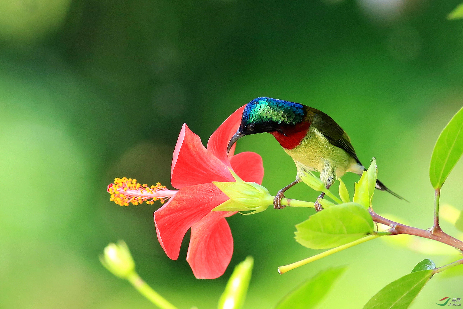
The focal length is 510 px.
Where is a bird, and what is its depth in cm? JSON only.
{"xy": [303, 141], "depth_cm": 28.8}
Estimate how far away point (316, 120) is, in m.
0.295
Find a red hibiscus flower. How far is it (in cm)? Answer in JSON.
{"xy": [204, 198], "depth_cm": 22.5}
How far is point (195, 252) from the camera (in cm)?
23.9
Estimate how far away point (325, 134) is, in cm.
29.5
